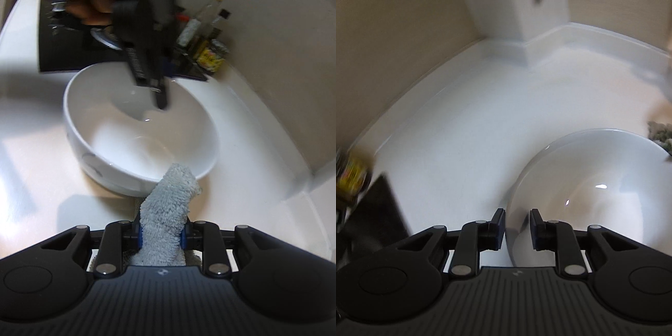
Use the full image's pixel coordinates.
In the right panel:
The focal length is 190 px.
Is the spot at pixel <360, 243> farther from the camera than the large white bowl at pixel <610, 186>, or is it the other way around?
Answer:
spot at pixel <360, 243>
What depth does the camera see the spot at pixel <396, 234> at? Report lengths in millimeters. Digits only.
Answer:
314
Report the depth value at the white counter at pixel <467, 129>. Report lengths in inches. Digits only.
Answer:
15.7
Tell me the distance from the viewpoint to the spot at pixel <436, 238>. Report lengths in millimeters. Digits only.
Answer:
85
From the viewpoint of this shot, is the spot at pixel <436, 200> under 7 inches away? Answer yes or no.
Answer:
no
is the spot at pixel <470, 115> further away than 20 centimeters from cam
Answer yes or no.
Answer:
yes
